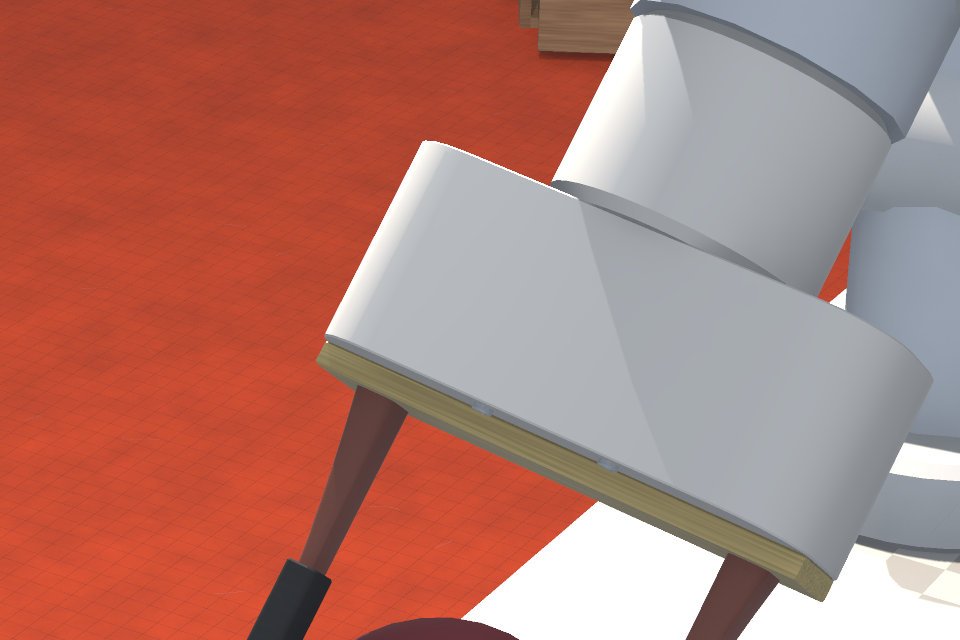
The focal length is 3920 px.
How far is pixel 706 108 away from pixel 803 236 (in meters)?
0.037

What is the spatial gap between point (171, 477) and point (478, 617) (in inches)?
60.24

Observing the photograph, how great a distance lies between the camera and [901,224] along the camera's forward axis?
135.3 cm

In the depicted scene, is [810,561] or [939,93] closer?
[810,561]

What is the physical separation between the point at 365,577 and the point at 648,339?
72.86 inches

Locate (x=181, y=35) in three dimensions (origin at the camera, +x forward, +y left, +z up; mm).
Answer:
(3613, 275, 262)

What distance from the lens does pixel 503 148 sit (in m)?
3.404

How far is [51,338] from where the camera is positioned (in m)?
3.033

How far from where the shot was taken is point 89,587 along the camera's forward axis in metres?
2.688

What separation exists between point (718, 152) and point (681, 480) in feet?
0.247

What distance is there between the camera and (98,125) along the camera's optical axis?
3.415 m

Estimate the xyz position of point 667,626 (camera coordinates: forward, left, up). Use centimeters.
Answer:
(132.2, -6.3, -10.3)

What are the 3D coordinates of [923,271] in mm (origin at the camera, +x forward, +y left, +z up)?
(1355, -153, 17)

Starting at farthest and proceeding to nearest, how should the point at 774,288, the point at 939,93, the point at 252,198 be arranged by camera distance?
the point at 252,198
the point at 939,93
the point at 774,288

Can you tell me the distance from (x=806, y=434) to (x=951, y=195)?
484mm

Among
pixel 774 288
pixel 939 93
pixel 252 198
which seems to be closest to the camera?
pixel 774 288

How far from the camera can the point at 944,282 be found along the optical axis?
1354mm

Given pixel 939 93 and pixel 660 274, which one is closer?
pixel 660 274

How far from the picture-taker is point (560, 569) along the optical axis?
1.354 m

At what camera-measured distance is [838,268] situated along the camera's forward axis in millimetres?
3206

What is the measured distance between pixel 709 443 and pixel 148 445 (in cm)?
203.8

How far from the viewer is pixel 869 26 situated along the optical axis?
886mm

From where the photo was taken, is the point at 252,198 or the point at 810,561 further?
the point at 252,198
